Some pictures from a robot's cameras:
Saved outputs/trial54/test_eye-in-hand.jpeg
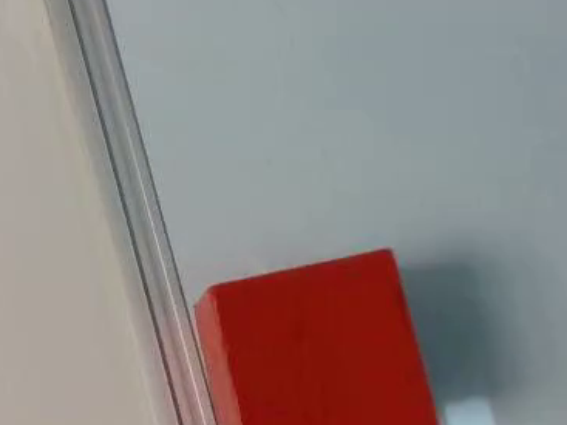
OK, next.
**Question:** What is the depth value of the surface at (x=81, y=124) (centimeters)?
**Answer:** 31.1 cm

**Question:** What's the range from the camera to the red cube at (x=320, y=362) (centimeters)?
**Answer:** 24.8 cm

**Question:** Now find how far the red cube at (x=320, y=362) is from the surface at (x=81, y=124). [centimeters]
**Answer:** 12.0 cm

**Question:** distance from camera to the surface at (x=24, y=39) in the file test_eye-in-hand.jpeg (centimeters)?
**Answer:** 31.8 cm

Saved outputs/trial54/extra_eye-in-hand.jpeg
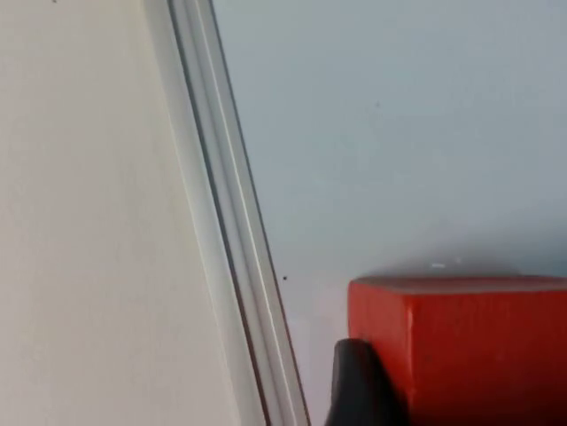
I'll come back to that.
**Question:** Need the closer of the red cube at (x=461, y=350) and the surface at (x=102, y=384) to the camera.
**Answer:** The red cube at (x=461, y=350)

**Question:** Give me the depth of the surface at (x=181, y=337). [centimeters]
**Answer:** 15.5 cm

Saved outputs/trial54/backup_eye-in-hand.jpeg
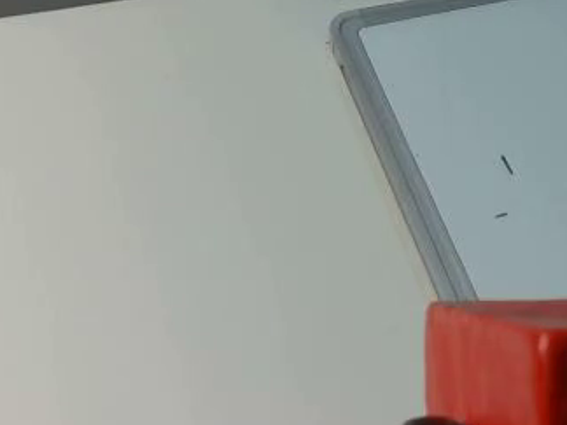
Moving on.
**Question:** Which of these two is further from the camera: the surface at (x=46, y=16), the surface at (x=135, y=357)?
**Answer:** The surface at (x=46, y=16)

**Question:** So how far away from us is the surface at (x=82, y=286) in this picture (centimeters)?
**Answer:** 58.3 cm

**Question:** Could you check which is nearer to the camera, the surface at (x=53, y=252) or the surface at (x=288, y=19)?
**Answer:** The surface at (x=53, y=252)

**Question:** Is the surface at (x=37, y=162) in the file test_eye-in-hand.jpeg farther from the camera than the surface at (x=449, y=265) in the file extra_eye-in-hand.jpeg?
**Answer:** Yes

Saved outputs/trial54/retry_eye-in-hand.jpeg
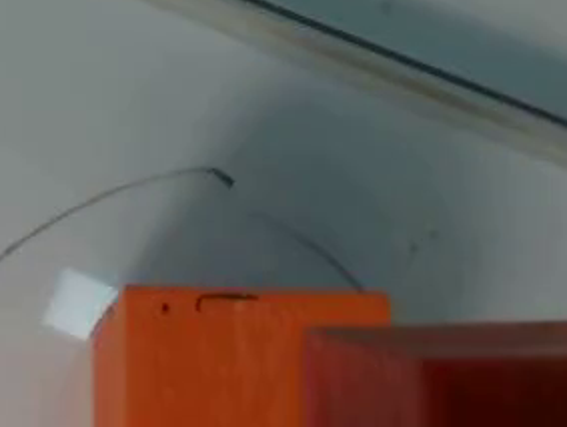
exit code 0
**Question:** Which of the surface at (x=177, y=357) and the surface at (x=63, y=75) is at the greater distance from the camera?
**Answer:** The surface at (x=63, y=75)

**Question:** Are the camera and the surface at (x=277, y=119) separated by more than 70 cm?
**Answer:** No

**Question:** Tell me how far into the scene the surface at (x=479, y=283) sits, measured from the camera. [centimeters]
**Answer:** 28.7 cm

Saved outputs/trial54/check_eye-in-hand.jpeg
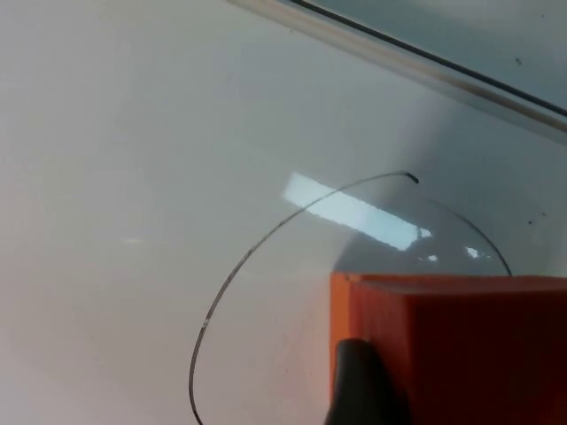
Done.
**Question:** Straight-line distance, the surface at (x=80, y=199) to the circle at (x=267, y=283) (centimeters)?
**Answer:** 7.4 cm

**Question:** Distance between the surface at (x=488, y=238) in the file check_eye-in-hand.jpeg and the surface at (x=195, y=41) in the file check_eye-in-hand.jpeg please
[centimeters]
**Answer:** 13.2 cm

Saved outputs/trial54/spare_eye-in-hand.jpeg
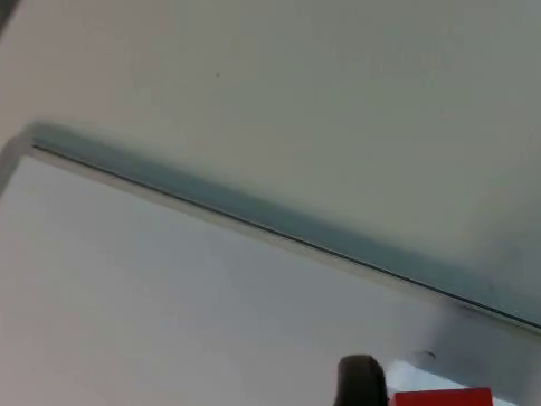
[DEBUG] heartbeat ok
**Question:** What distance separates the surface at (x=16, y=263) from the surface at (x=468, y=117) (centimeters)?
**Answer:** 34.7 cm

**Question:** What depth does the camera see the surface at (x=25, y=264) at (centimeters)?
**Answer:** 50.8 cm

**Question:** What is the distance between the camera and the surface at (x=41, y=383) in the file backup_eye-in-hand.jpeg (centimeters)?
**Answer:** 54.4 cm

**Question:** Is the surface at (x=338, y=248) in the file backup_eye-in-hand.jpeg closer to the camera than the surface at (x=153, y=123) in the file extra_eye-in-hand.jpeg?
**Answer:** No

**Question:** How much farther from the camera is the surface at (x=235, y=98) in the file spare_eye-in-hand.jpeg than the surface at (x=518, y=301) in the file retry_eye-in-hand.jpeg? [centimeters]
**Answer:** 24.3 cm

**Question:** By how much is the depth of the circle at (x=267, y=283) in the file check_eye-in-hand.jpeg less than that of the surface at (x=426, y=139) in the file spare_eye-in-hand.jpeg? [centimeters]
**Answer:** 30.0 cm

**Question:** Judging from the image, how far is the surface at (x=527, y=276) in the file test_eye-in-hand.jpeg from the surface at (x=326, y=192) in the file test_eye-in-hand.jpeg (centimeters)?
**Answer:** 7.5 cm

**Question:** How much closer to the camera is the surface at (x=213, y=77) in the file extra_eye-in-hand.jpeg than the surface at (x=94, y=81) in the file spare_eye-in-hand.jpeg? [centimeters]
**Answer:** 39.5 cm

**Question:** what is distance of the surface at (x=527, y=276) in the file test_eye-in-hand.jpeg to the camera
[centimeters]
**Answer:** 32.5 cm

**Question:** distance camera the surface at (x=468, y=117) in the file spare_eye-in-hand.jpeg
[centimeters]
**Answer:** 50.1 cm

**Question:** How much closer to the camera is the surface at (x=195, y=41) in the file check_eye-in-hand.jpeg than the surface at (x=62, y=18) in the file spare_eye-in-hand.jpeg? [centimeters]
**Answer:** 37.0 cm

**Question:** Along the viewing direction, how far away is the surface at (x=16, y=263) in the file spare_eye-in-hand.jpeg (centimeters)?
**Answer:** 51.0 cm

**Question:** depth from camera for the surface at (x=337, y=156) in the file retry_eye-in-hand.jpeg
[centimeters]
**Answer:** 28.7 cm

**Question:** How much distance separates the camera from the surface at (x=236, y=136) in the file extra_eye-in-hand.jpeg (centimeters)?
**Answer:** 15.6 cm

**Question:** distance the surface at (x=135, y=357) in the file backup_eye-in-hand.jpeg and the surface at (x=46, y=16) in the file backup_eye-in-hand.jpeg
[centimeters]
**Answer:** 28.7 cm

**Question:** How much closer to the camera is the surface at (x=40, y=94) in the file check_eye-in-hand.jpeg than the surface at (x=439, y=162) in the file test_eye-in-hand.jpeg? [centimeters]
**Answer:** 13.1 cm

